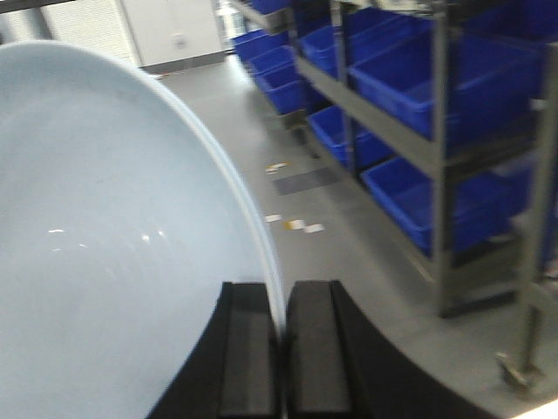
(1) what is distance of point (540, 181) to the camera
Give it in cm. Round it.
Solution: About 83cm
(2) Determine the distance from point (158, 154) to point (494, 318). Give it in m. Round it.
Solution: About 1.47m
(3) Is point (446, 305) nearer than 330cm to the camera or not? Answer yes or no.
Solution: Yes
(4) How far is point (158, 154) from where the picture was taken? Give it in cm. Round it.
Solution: About 15cm
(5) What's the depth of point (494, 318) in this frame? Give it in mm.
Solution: About 1367mm
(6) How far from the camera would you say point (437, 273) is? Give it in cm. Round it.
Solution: About 132cm
